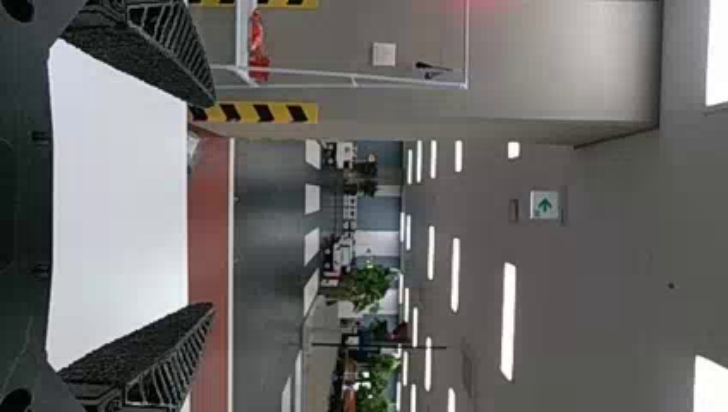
Which one is closer up, the spot at (539, 40) or the spot at (258, 254)? Use a full sentence. Of the spot at (539, 40) and the spot at (258, 254), the camera is closer to the spot at (539, 40).
Compute the norm of the vector from the spot at (258, 254) to the spot at (622, 45). Use a full sentence. The actual distance between the spot at (258, 254) and the spot at (622, 45) is close to 11.2 ft.
Need depth of the spot at (538, 98) from the camera. Use a full sentence. The spot at (538, 98) is at a depth of 6.7 ft.
the spot at (564, 248) further from lens than the spot at (622, 45) Yes.
From where this photo was taken, how far away is the spot at (627, 134)? Use a full sentence. The spot at (627, 134) has a depth from the camera of 7.5 ft.
